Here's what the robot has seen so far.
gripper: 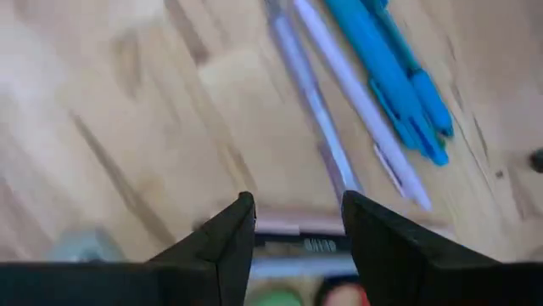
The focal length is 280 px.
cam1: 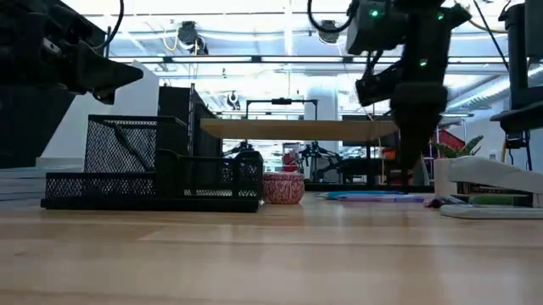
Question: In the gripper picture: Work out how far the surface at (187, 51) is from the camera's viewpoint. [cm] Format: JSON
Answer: {"estimate_cm": 14}

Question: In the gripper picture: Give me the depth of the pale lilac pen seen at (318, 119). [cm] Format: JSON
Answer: {"estimate_cm": 16}

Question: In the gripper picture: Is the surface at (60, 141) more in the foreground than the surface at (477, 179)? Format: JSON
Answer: {"estimate": true}

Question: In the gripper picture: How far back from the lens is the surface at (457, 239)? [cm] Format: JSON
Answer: {"estimate_cm": 18}

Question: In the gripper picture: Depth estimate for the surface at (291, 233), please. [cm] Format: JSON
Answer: {"estimate_cm": 17}

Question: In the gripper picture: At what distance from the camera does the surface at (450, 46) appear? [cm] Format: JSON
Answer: {"estimate_cm": 16}

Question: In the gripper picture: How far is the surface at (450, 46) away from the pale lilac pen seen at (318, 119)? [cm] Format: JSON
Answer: {"estimate_cm": 9}

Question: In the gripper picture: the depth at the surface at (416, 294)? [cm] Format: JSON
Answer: {"estimate_cm": 6}

